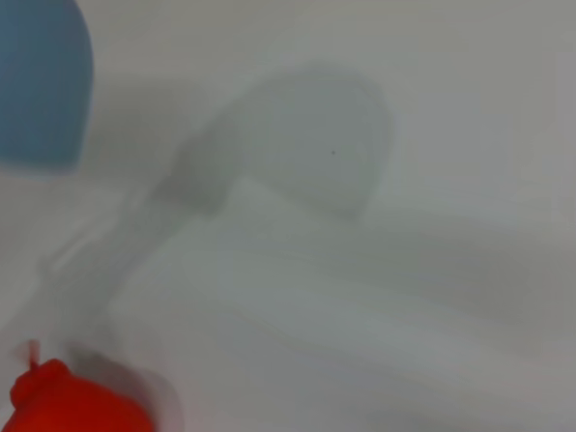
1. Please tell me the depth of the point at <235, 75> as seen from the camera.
16.9 inches
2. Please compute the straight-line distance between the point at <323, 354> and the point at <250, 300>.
2.3 inches
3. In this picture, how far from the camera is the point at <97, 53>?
20.5 inches
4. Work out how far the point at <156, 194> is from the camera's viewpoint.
16.1 inches
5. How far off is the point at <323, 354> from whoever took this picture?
11.9 inches
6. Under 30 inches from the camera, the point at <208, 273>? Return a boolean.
true
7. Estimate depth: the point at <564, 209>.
11.0 inches
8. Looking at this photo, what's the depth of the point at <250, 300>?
13.3 inches
